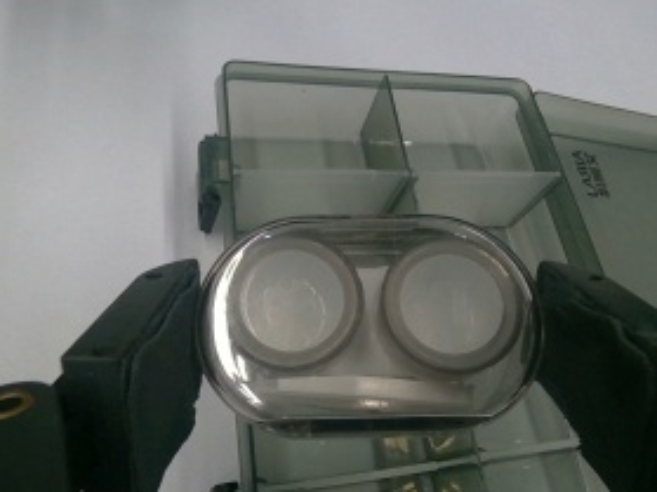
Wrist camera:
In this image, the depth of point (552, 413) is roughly 19.9 centimeters.
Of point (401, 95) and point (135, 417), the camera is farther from point (401, 95).
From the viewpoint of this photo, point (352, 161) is 23.1 centimeters away.
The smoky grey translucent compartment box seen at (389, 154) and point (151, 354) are 14.9 centimeters apart.
